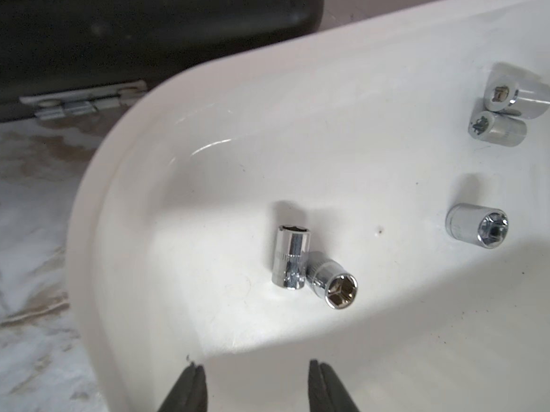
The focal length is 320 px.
Operator: To switch this shot from landscape to portrait, suppose you rotate it a quarter turn to the right, clockwise. Would the small chrome socket near [477, 223] then sit above or below the short socket near [291, 241]?
Robot: below
Operator: If the image were rotated 180 degrees, which side of the small chrome socket near [477, 223] would the short socket near [291, 241] be on, right or left?
Robot: right
